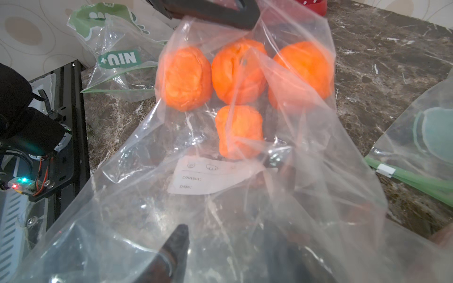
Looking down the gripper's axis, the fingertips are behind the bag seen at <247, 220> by 6.9 cm.
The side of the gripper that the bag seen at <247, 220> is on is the right.
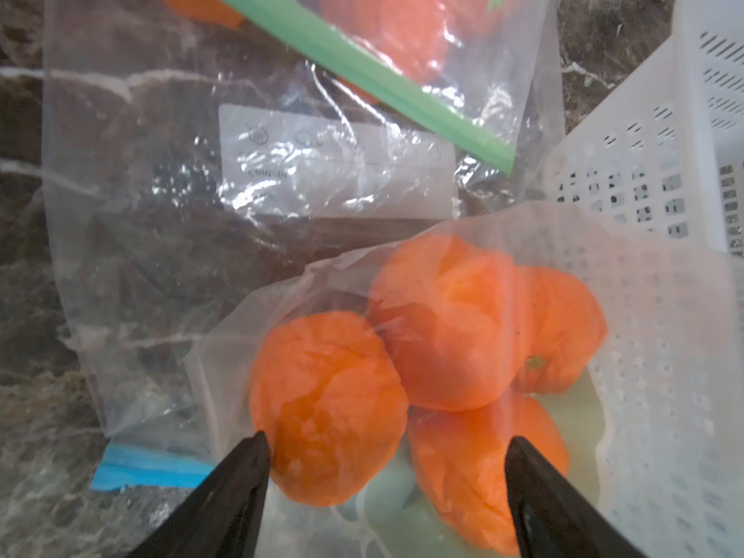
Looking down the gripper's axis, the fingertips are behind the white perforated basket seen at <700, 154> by 7.1 cm.
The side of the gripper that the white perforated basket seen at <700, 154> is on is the right.
